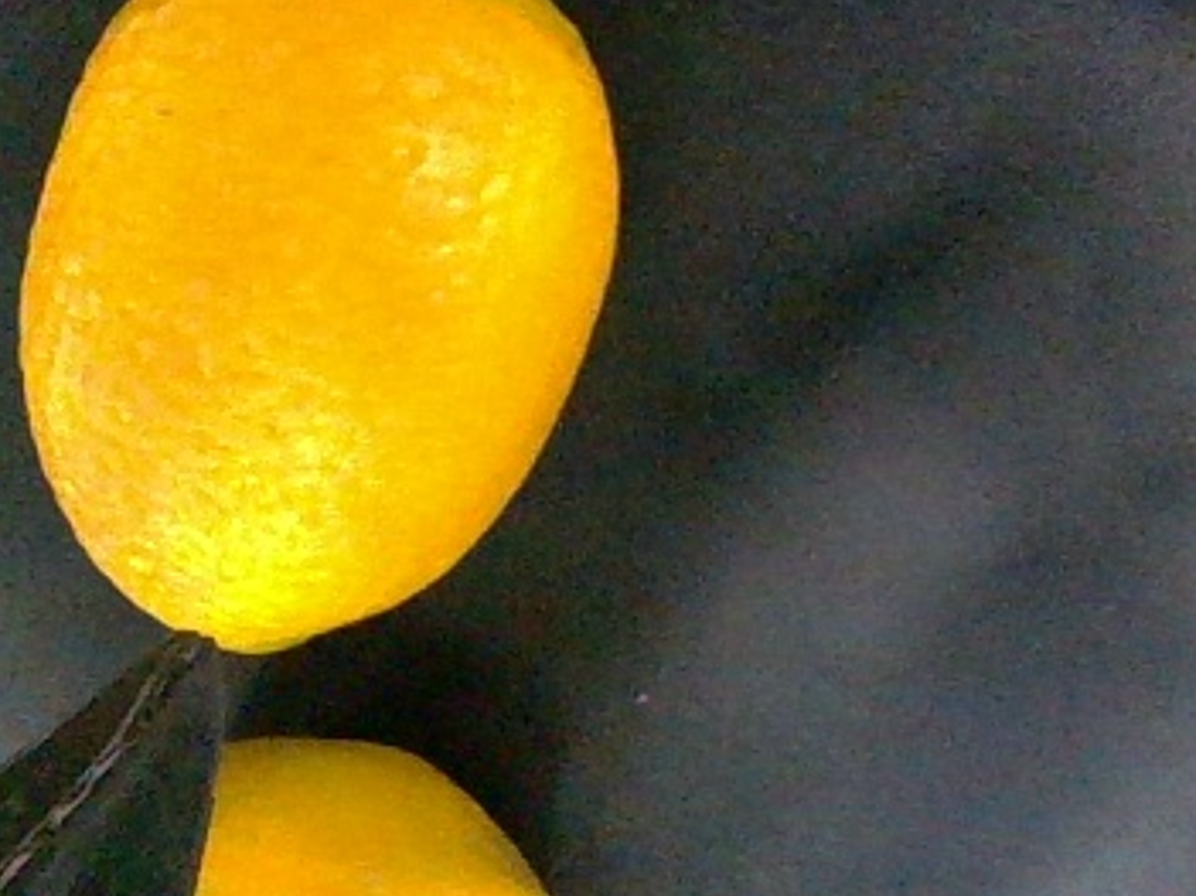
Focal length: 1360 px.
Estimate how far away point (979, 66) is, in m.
0.151
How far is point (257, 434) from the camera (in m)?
0.124
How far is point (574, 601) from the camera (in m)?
0.174
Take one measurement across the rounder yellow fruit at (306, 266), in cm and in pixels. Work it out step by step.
True size: about 5.5 cm
Endpoints: (50, 177), (577, 361)
Size in the image = sqrt((577 - 50)^2 + (361 - 177)^2) = 558 px
